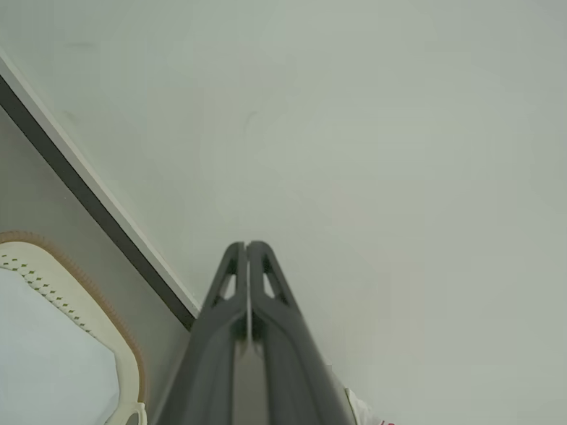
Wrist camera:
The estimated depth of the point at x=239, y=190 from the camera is 63.6 centimeters.
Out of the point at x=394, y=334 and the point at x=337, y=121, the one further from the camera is the point at x=394, y=334.
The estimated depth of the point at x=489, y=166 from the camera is 60.2 centimeters.
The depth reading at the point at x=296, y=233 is 68.4 centimeters.
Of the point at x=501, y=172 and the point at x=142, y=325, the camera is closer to the point at x=501, y=172.
